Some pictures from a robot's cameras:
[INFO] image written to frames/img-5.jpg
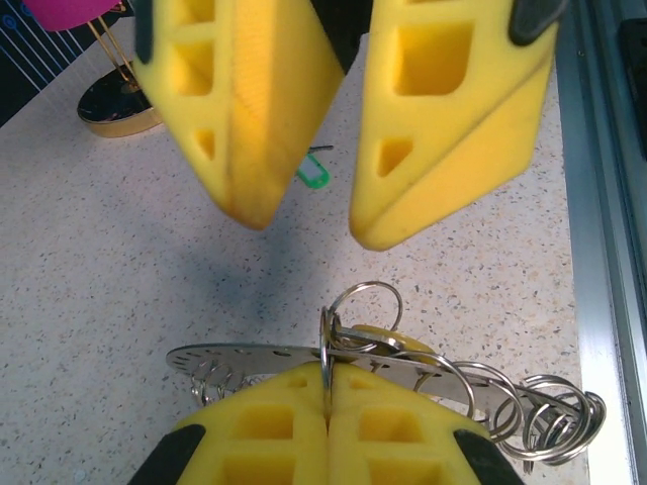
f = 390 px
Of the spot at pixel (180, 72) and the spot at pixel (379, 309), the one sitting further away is the spot at pixel (379, 309).
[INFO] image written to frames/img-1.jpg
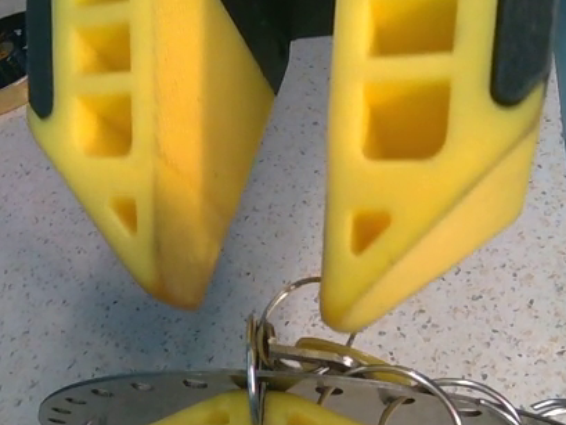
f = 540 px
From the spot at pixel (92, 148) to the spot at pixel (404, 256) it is 0.05 m.
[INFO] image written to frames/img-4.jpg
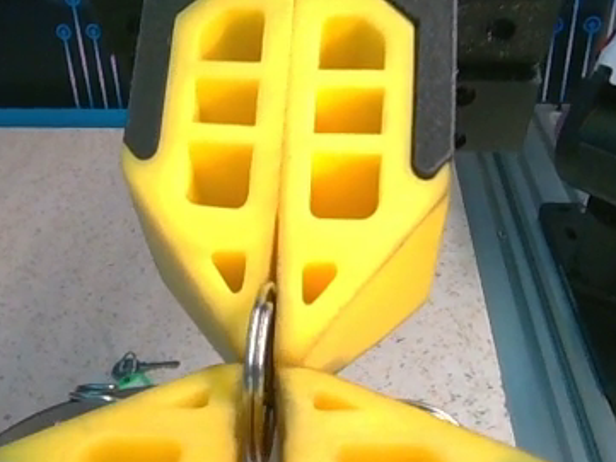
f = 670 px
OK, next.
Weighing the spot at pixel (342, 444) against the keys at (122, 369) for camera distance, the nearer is the spot at pixel (342, 444).
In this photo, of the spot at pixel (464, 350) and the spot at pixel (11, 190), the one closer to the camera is the spot at pixel (464, 350).
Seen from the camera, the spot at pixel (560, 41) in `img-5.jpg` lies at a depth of 0.41 m.
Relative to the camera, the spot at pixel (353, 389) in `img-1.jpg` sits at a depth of 0.10 m.
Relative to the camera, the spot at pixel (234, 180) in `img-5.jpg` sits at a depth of 0.07 m.
